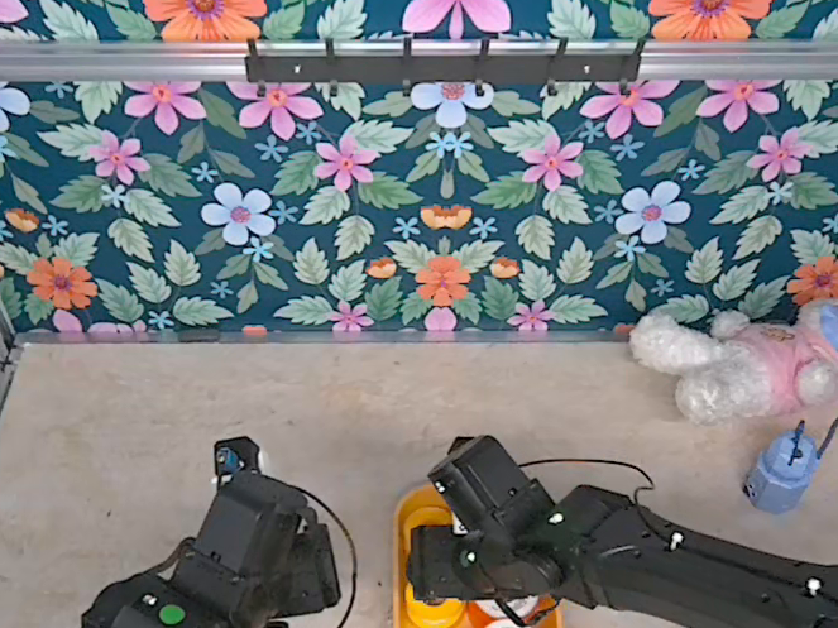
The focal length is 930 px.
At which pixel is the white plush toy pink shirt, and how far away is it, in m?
(729, 369), 1.057 m
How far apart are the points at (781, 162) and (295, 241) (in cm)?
58.0
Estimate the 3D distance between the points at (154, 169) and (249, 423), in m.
0.318
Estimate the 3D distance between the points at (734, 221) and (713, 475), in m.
0.312
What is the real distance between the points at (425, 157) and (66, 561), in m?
0.607
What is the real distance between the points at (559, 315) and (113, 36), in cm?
63.7
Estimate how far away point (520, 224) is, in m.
1.138
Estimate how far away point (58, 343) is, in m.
1.255
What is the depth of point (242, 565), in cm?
61.4
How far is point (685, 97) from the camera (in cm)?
100.3
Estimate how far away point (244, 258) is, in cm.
116.5
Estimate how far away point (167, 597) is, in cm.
59.0
